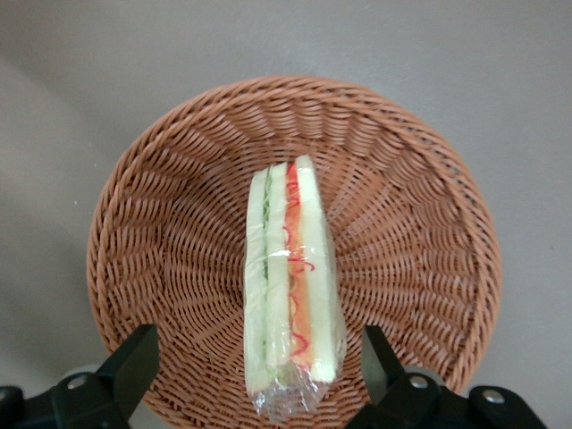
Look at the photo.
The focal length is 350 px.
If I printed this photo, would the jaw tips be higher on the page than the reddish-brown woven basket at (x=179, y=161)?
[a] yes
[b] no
b
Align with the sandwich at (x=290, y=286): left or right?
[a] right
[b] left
a
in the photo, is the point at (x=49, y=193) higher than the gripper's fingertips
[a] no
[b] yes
b
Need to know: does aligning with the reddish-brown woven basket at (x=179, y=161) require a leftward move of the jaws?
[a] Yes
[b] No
a
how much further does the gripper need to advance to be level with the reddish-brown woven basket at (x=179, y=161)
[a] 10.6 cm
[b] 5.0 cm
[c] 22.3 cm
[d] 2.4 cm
a
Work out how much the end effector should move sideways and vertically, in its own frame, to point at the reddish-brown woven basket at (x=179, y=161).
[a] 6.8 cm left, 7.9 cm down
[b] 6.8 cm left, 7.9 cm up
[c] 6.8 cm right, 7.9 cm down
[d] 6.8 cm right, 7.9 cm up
b
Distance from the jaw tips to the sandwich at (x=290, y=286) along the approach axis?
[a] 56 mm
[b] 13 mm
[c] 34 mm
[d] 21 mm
c
